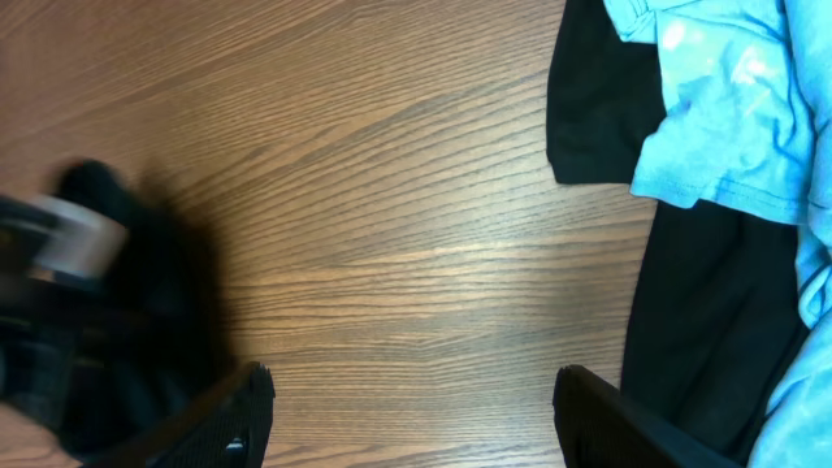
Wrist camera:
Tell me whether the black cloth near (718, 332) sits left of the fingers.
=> Nope
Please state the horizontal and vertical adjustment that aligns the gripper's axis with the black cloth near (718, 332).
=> 20.2cm to the right; 10.4cm down
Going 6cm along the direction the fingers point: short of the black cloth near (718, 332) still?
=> Yep
